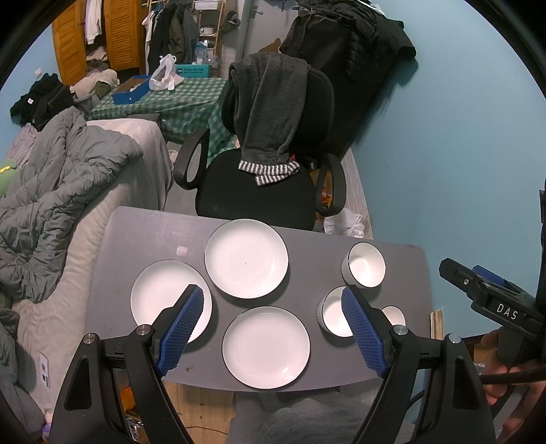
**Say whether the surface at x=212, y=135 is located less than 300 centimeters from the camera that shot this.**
yes

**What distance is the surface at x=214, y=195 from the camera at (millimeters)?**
749 millimeters

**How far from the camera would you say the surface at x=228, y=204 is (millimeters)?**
746 millimeters

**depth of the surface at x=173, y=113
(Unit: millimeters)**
1186 millimeters

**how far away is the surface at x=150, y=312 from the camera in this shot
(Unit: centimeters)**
34.7 centimeters

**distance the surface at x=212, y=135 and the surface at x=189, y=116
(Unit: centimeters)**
23.2 centimeters

